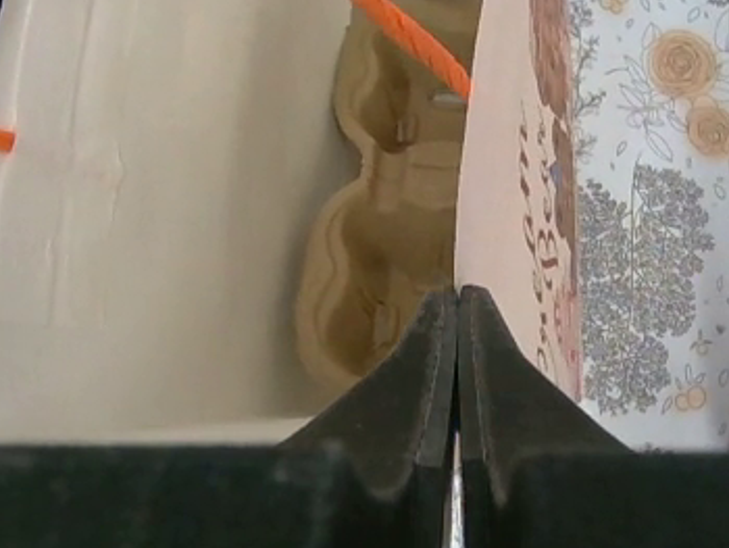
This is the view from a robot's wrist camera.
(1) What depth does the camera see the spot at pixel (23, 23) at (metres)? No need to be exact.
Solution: That's 0.20 metres.
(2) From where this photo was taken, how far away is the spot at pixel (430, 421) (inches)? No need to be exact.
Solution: Somewhere near 3 inches.
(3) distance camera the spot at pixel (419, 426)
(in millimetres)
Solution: The camera is 87 millimetres from the spot at pixel (419, 426).
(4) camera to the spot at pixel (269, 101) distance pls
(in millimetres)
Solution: Approximately 310 millimetres.
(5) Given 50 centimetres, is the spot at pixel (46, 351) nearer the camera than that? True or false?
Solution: True.
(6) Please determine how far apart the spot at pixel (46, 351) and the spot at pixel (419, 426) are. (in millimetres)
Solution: Around 146 millimetres, point to point.
